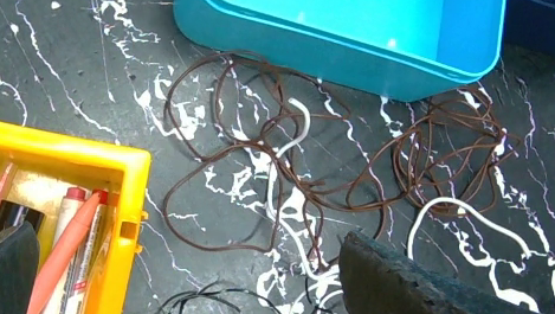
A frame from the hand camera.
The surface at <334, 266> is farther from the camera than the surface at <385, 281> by 21 centimeters.
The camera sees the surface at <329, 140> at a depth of 34 centimeters.
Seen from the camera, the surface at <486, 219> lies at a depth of 38 centimeters.
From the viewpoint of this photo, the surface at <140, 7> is 30 centimeters away.
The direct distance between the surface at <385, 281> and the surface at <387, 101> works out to 25 centimeters.
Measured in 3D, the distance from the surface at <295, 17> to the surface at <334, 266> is 16 centimeters.
